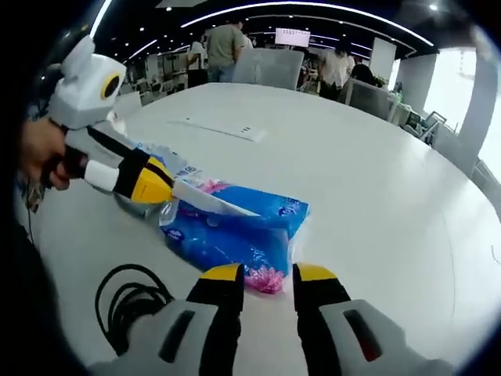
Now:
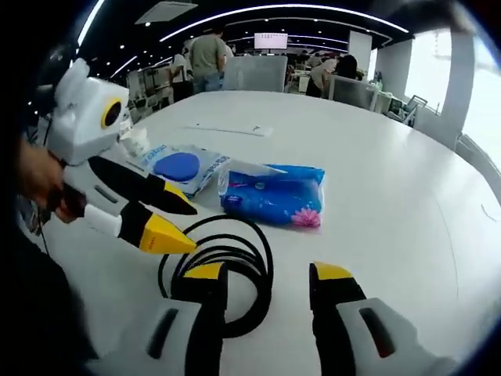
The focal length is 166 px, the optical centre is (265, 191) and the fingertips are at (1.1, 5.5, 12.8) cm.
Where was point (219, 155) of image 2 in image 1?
[185, 165]
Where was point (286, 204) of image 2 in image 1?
[240, 255]
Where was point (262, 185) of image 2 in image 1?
[215, 222]
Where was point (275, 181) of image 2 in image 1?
[234, 221]
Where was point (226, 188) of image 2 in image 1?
[173, 216]
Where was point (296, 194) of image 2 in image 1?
[257, 245]
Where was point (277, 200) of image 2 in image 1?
[229, 248]
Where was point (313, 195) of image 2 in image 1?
[283, 249]
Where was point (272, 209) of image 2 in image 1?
[219, 259]
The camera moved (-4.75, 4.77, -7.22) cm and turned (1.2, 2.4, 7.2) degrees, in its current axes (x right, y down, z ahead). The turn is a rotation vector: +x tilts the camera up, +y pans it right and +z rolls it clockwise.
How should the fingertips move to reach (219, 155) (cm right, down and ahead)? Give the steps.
In image 1: (185, 165)
Lens distortion: too large to triangulate
Depth ~ 30.2 cm
Right of the camera ~ -8.6 cm
Down from the camera ~ -6.8 cm
From the fingertips = (right, down, depth) - fingertips = (-8.6, -6.8, 30.2) - (1.1, 5.5, 12.8) = (-9.7, -12.3, 17.4) cm
Between the fingers? no
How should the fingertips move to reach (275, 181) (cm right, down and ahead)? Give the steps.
In image 1: (234, 221)
Lens distortion: small
Corrected for the turn = (234, 221) rotated by (-1.2, -2.4, -7.2) degrees = (231, 229)
Disparity in y = 229 - 181 = 48 px
Pixels from centre = 229 - 191 = 38 px
Depth = (focal length * move down - pixels from centre * move ahead) / disparity = (166 * 4.77 - 38 * (-7.22)) / 48 = (791.82 - (-274.36)) / 48 = 1066.18 / 48 = 22.2 cm
Right of the camera ~ 1.5 cm
Down from the camera ~ -1.3 cm
From the fingertips = (right, down, depth) - fingertips = (1.5, -1.3, 22.2) - (1.1, 5.5, 12.8) = (0.4, -6.8, 9.4) cm
Between the fingers? no
